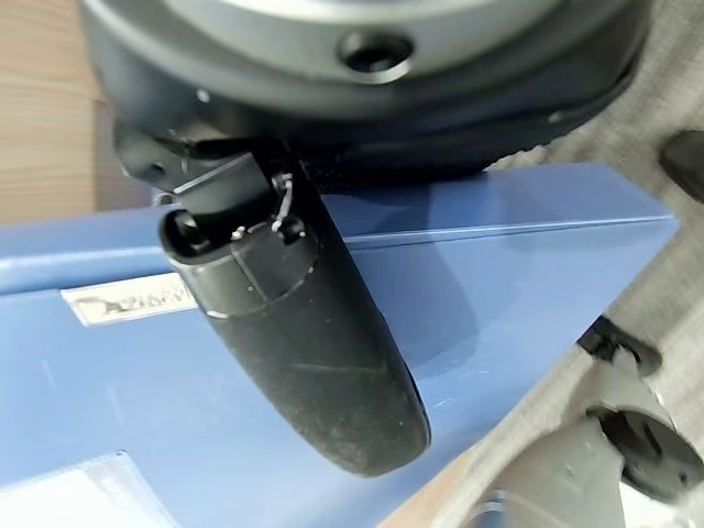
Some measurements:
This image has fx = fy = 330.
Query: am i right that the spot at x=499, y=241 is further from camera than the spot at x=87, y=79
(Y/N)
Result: N
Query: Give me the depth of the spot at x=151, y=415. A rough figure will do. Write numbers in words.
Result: Ten centimetres
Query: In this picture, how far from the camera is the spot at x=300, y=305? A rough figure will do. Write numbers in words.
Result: Six centimetres
